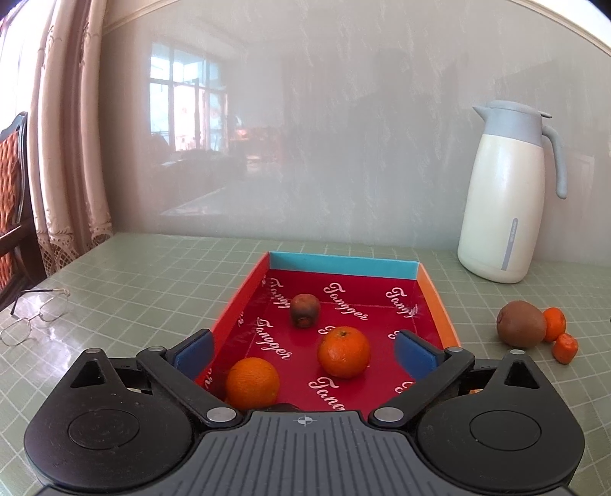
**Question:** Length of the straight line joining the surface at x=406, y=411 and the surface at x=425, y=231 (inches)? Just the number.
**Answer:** 18

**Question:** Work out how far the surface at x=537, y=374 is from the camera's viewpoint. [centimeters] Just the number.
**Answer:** 7

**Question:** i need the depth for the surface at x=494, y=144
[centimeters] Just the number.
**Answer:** 30

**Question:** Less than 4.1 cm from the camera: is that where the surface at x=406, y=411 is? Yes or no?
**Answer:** No

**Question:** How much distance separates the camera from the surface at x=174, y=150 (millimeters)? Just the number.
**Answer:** 500

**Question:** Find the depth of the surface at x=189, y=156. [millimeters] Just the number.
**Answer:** 501

